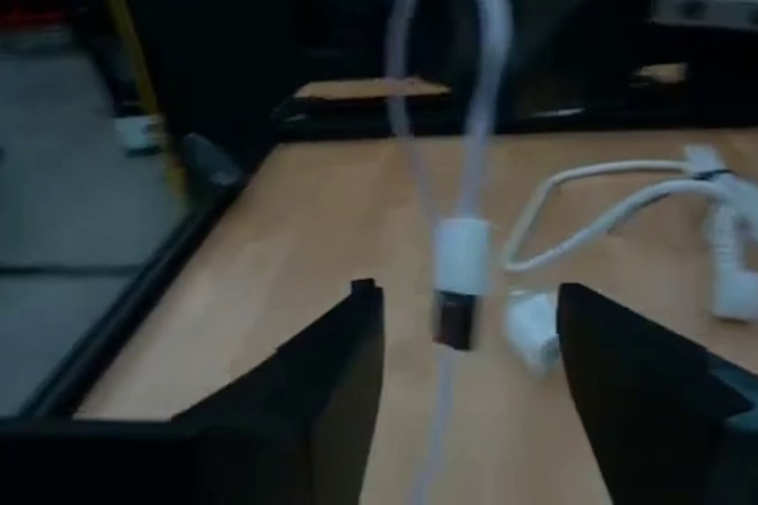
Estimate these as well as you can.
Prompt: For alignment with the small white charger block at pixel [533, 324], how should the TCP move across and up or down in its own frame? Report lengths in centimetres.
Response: 5.5 cm right; 10.8 cm down

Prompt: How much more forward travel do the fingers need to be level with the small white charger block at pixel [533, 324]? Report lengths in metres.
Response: 0.168 m

